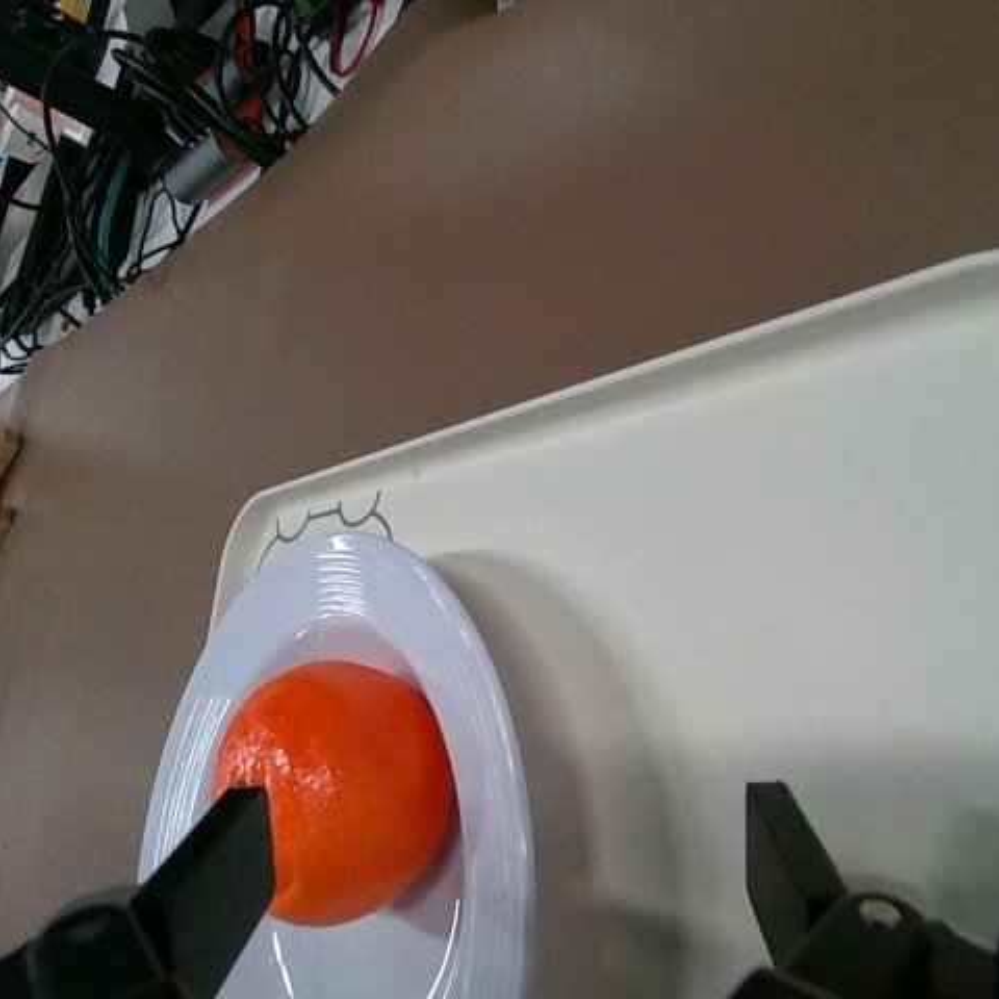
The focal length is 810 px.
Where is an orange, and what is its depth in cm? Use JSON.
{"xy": [340, 739], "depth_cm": 22.3}
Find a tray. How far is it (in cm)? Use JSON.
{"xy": [866, 550], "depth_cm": 18.3}
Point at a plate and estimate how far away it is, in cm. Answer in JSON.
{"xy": [354, 598], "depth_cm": 26.6}
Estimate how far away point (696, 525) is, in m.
0.217
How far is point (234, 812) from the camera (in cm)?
13.5
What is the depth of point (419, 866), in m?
0.232
